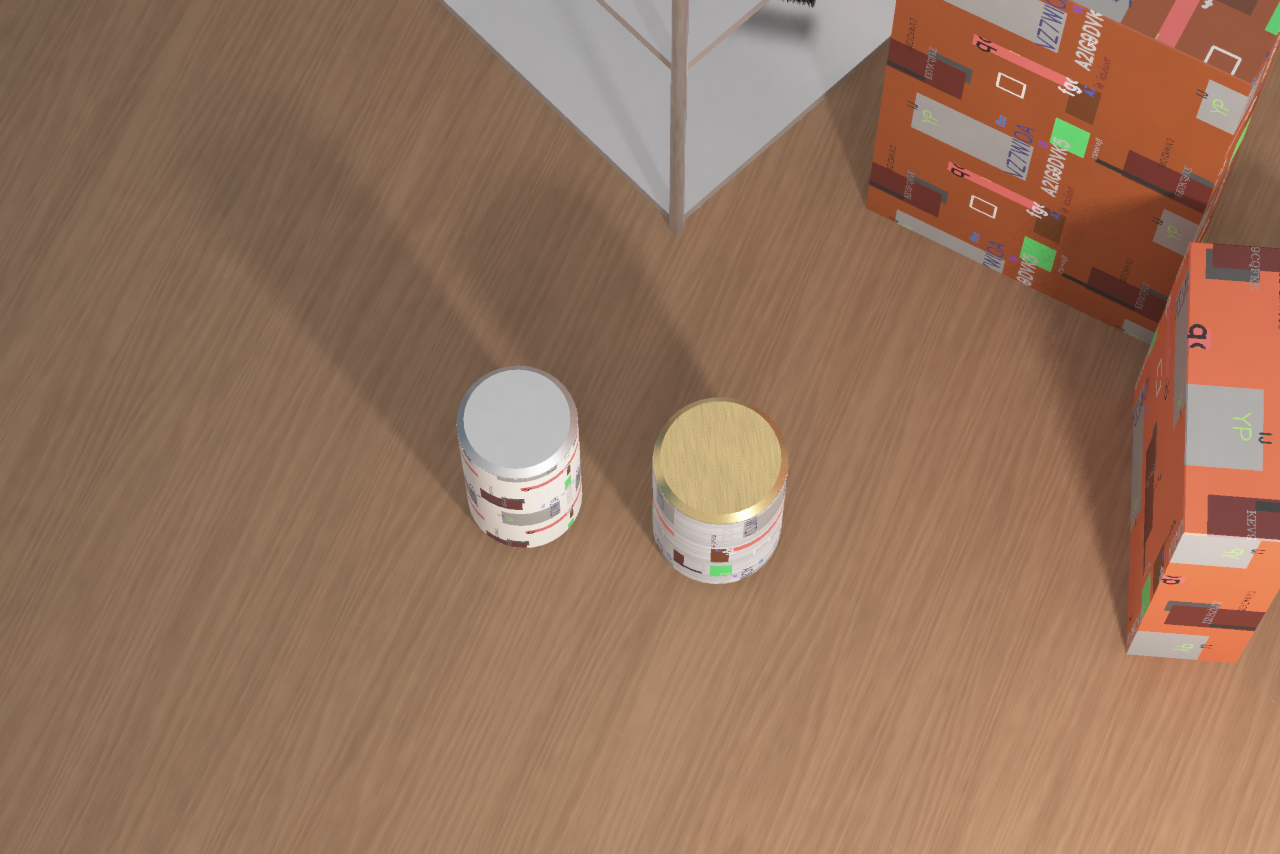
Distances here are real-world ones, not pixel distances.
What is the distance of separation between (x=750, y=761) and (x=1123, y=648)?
22.3 centimetres

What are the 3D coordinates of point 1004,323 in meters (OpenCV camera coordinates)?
(0.215, -0.061, 1.860)

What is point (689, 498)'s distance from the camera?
5.586 ft

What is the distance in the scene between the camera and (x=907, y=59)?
170.1cm

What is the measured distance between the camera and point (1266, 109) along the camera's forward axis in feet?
6.269

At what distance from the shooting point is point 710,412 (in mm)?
1721

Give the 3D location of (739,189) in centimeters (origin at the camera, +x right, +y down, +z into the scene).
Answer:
(6.0, -14.3, 189.2)

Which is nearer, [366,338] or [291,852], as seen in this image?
[291,852]

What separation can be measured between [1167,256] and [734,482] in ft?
0.902

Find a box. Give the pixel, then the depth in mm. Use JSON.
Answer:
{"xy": [1208, 460], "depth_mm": 1608}

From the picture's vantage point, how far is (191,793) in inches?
69.16

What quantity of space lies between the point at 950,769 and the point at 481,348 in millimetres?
370

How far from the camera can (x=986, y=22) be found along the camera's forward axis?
1.624 meters

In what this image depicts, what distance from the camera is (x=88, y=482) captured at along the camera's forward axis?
182.5 centimetres

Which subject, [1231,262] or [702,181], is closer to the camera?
[1231,262]

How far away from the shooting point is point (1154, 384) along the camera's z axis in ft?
5.750

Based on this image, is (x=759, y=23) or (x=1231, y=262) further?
(x=759, y=23)

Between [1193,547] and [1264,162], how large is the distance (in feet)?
1.227
